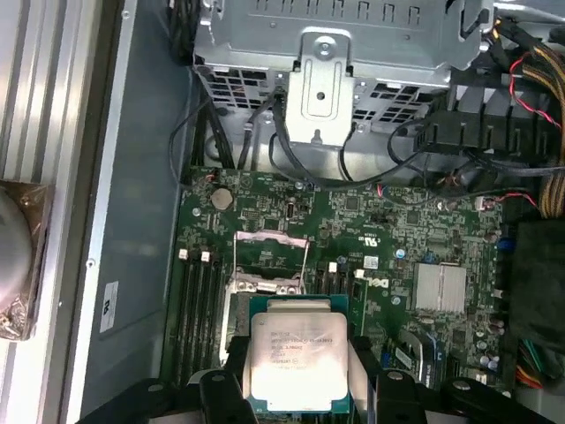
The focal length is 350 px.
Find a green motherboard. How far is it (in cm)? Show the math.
Pixel: (415, 267)
Endpoints: (172, 276), (495, 281)
Apparent size = sqrt((495 - 172)^2 + (281 - 276)^2) = 323 px
True size ≈ 30.2 cm
Distance from the camera = focal length * true size / apparent size = 350 * 30.2 / 323 = 32.7 cm
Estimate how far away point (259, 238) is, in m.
0.330
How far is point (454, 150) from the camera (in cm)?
27.3
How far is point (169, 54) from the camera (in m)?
0.274
